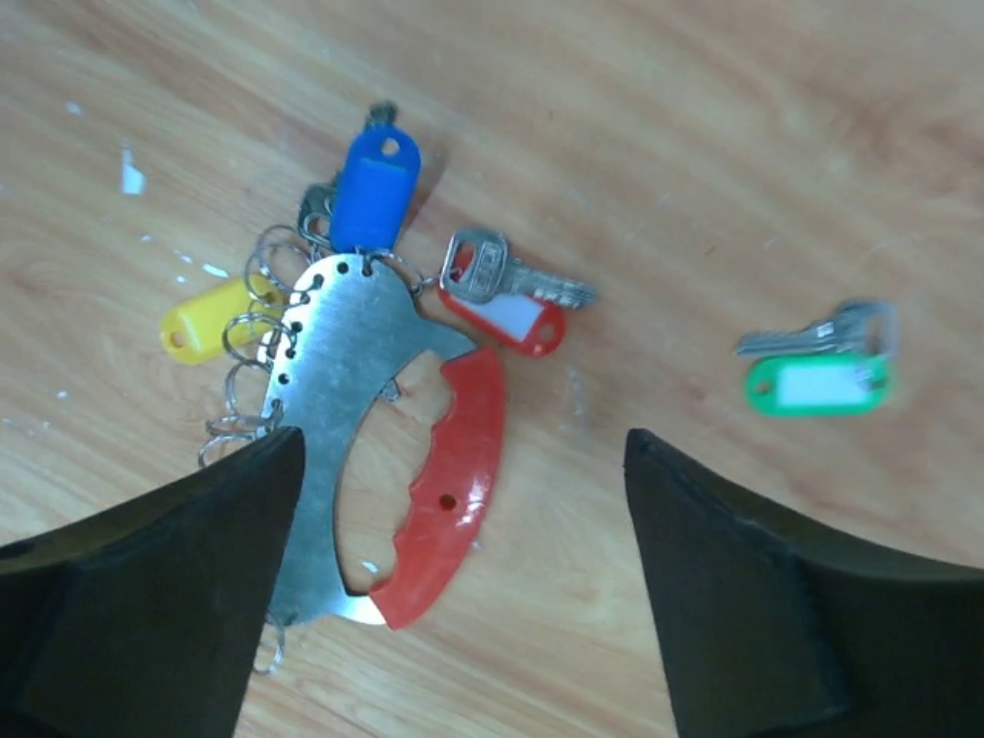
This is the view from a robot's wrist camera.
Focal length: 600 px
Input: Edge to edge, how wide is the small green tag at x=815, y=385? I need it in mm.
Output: 22 millimetres.
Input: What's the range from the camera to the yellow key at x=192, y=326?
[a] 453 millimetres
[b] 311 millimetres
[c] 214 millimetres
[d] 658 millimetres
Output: c
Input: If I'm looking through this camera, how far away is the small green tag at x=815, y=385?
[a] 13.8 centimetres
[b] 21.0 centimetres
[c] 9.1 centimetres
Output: b
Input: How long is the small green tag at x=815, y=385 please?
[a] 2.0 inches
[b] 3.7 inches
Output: a
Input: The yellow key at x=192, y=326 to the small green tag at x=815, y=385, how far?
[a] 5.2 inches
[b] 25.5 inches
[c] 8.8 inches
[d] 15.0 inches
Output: c
